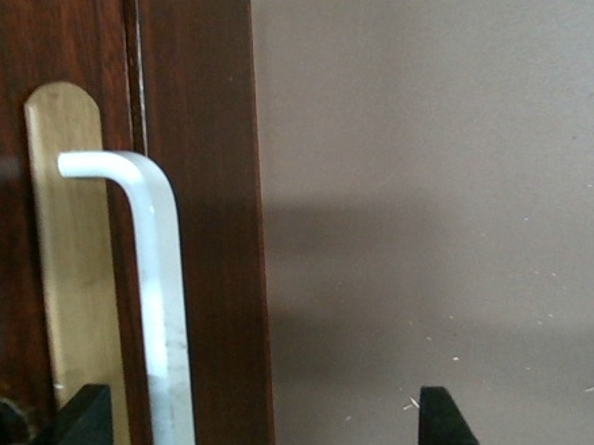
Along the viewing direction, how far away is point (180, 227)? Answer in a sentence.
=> In camera coordinates, point (180, 227) has a depth of 22.0 cm.
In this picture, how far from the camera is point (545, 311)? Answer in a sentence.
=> The range from the camera to point (545, 311) is 25.9 cm.
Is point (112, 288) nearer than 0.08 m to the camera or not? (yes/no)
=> no
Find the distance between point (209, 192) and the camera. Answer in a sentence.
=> Point (209, 192) has a depth from the camera of 24.4 cm.
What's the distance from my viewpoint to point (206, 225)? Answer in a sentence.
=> From where the picture was taken, point (206, 225) is about 24.1 cm away.
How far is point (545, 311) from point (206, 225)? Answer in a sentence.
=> Point (206, 225) lies at a distance from point (545, 311) of about 17.1 cm.
